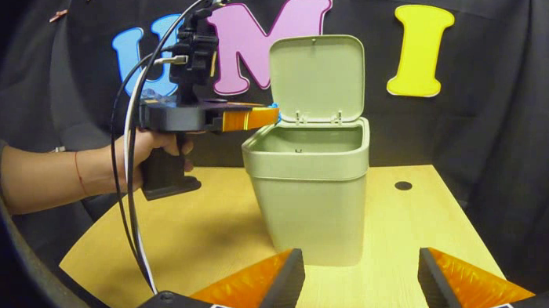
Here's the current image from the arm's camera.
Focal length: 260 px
Q1. Tell me: the spot at (163, 74) or the spot at (314, 195), which is nearer the camera?
A1. the spot at (314, 195)

Q2. Which has more distance from the camera: the bin seen at (310, 194) or the spot at (254, 36)?
A2. the spot at (254, 36)

Q3. How far is the spot at (154, 182) from where the picture was taken in millimetres?
A3. about 265 mm

Q4. Of the spot at (427, 90) and the spot at (341, 191), which one is farther from the camera?
A4. the spot at (427, 90)

Q5. Give the depth of the spot at (539, 62) relative to the camera. [millimetres]
A5. about 333 mm

